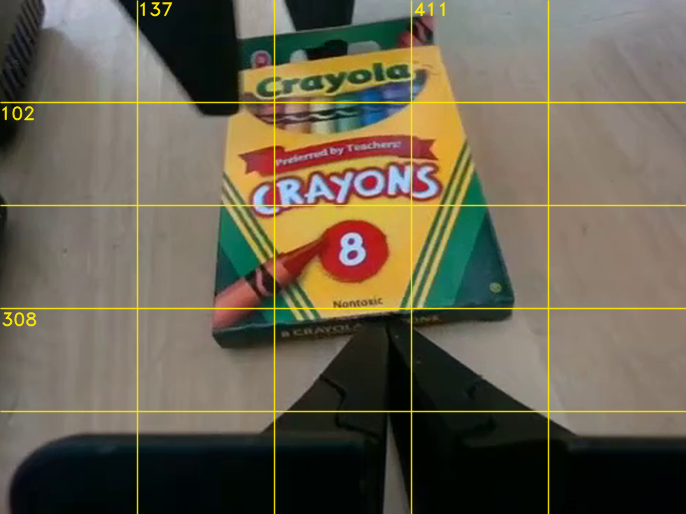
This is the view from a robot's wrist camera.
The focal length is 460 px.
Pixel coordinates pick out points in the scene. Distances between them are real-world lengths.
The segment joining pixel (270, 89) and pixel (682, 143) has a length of 0.129 m.
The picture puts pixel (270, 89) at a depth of 0.153 m.
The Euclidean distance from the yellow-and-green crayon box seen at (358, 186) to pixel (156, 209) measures 0.065 m.
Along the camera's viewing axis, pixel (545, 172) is 0.139 m out.
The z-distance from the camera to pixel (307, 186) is 0.132 m.
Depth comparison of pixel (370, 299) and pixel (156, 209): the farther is pixel (156, 209).
